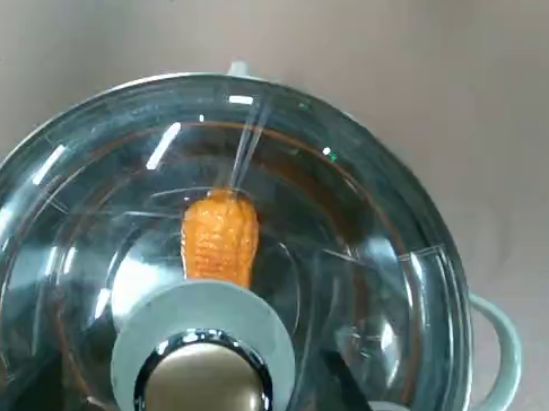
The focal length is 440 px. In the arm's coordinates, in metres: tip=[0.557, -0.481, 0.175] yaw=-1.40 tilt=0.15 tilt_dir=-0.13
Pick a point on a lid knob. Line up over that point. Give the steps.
Lid knob: at (203, 383)
Where the gripper would land: (192, 359)
Offset right in the picture ≈ 0.004 m
Offset up in the picture ≈ 0.004 m
Picture right, in the arm's axes = (cos(yaw), sin(yaw)) = (cos(-1.40), sin(-1.40)) = (0.170, -0.985)
Picture up, in the arm's axes = (-sin(yaw), cos(yaw)) = (0.985, 0.170)
Move = offset right × picture right + offset up × picture up = 0.004 × (0.170, -0.985) + 0.004 × (0.985, 0.170) = (0.005, -0.003) m
Goal = tip + move = (0.557, -0.481) + (0.005, -0.003) = (0.562, -0.484) m
Length of the move = √(0.005² + (-0.003)²) = 0.006 m
Lined up already (within 0.02 m)? 0.006 < 0.02, so yes
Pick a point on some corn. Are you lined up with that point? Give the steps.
Corn: at (218, 236)
Where the gripper would land: (192, 359)
Offset right in the picture ≈ 0.011 m
Offset up in the picture ≈ 0.042 m
Picture right, in the arm's axes = (cos(yaw), sin(yaw)) = (cos(-1.40), sin(-1.40)) = (0.170, -0.985)
Picture up, in the arm's axes = (-sin(yaw), cos(yaw)) = (0.985, 0.170)
Move = offset right × picture right + offset up × picture up = 0.011 × (0.170, -0.985) + 0.042 × (0.985, 0.170) = (0.043, -0.004) m
Goal = tip + move = (0.557, -0.481) + (0.043, -0.004) = (0.600, -0.485) m
Length of the move = √(0.043² + (-0.004)²) = 0.043 m
Lined up (within 0.02 m)? 0.043 ≥ 0.02, so no
